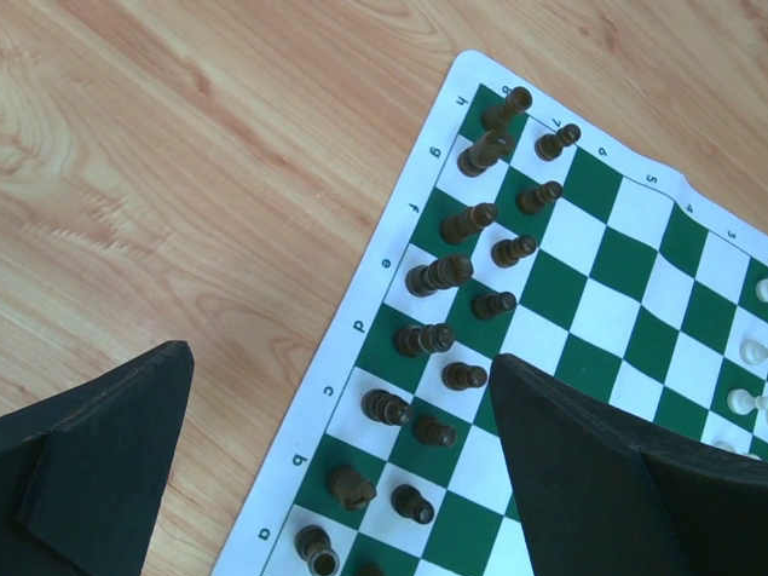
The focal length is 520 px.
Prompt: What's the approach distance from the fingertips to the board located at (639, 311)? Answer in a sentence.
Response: In the pointing direction, the distance still to close between the jaws and the board located at (639, 311) is 11.8 centimetres.

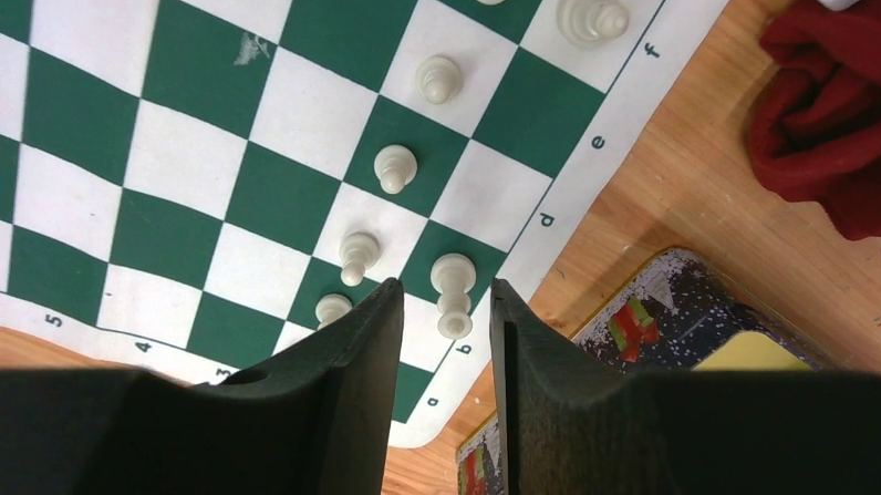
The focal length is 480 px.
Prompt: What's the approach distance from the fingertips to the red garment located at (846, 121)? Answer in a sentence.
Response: In the pointing direction, the distance still to close between the jaws and the red garment located at (846, 121) is 4.2 centimetres.

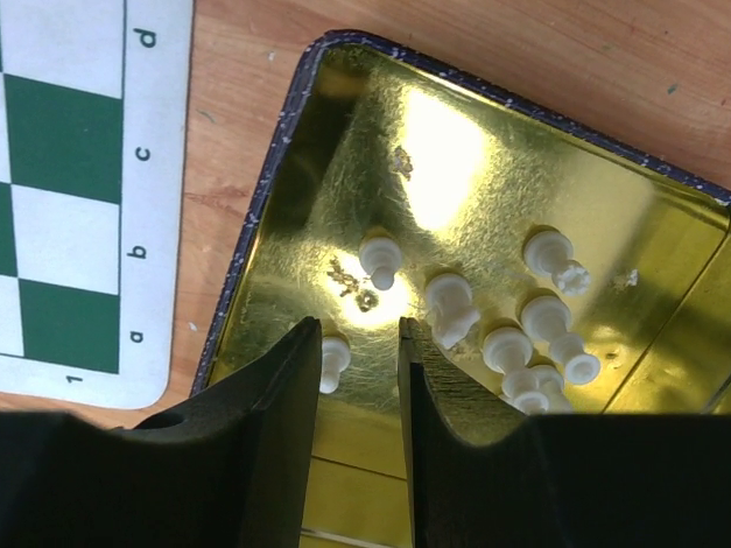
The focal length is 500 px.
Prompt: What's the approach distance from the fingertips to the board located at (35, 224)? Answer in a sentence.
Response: In the pointing direction, the distance still to close between the jaws and the board located at (35, 224) is 4.6 centimetres.

